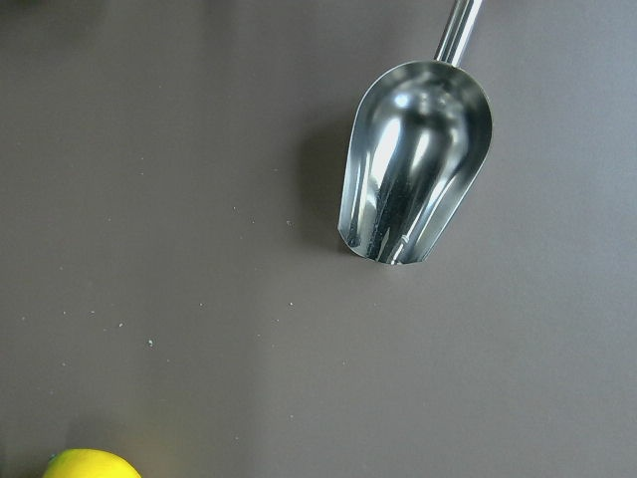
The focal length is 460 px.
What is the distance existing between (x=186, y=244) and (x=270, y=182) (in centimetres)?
8.2

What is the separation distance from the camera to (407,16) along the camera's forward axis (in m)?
0.371

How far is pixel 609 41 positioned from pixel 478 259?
0.683 feet

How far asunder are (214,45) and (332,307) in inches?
9.04

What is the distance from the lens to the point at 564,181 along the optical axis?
36.8 centimetres

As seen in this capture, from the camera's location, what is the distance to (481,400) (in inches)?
14.24

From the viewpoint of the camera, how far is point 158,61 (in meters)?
0.368

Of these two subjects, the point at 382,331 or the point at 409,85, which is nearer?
the point at 409,85

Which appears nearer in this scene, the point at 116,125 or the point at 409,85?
the point at 409,85

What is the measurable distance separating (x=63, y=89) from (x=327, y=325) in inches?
11.13

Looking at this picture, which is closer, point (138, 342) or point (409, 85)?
point (409, 85)

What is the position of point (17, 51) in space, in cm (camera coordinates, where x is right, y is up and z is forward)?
(-24.3, 15.0, 36.8)

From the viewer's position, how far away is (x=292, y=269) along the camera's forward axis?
0.364 m

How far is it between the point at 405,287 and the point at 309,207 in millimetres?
99

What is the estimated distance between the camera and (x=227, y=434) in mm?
359

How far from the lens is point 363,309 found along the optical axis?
363 millimetres

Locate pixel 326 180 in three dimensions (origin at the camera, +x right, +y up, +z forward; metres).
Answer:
(0.006, 0.045, 0.366)

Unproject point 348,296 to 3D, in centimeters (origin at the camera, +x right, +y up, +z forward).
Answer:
(2.3, -4.6, 36.3)

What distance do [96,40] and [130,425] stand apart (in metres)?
0.307

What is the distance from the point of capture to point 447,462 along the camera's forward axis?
36.0cm

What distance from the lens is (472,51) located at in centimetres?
37.1
